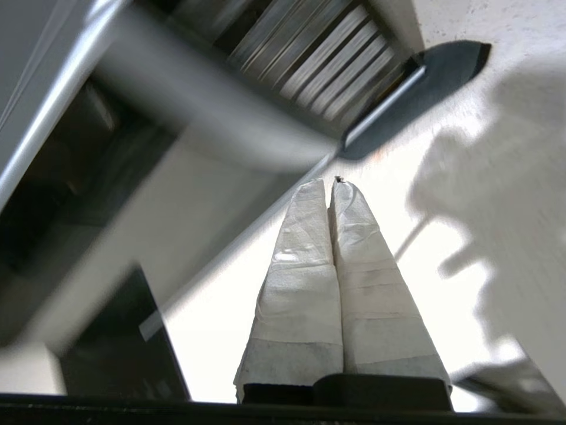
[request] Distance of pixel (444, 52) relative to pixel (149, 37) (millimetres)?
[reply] approx. 272 mm
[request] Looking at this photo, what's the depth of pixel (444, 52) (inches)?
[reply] approx. 13.5 in
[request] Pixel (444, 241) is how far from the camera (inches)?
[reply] approx. 13.4 in
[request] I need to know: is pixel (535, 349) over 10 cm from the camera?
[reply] yes
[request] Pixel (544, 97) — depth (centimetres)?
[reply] approx. 30.4 cm
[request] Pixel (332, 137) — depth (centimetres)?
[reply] approx. 35.5 cm
